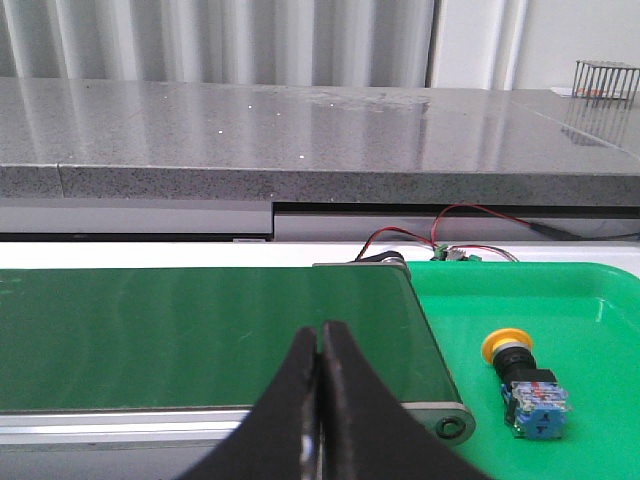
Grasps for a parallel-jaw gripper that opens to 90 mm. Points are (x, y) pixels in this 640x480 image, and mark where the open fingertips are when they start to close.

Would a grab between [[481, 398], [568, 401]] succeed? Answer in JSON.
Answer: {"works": true}

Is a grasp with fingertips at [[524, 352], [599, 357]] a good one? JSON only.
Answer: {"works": false, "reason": "finger_hits_object"}

